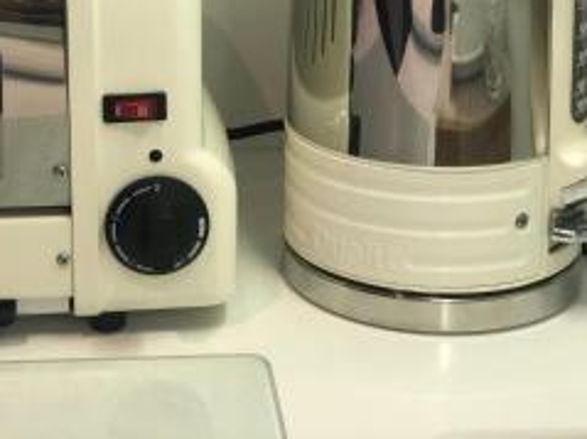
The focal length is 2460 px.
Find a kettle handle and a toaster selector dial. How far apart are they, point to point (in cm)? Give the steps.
Kettle handle: at (568, 13), depth: about 117.5 cm
Toaster selector dial: at (158, 224), depth: about 117.9 cm
Offset in the image plane: about 22.0 cm
Depth offset = 117.9 - 117.5 = 0.4 cm
Total distance = sqrt(offset in the image plane^2 + depth offset^2) = sqrt(22.0^2 + 0.4^2) = 22.0 cm
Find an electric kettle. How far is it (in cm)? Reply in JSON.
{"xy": [465, 52], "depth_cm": 117.6}
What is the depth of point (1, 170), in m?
1.178
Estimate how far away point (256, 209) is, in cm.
136.1
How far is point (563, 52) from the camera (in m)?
1.182
